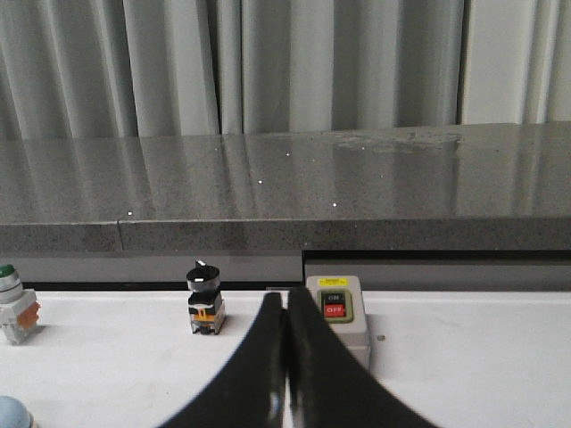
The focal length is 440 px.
1. Give the depth of the spot at x=417, y=103 relative to the camera. Answer in meters.
Approximately 1.101 m.
2. How much distance lies between the spot at x=219, y=224 and the spot at x=227, y=54, point to point? Answer in meters.
Approximately 0.652 m.
3. What's the range from the camera to the spot at x=543, y=84? Answer in meters.
Approximately 0.995 m.
4. Give me the range from the camera to the spot at x=219, y=224. Answer in meters.
Approximately 0.520 m.
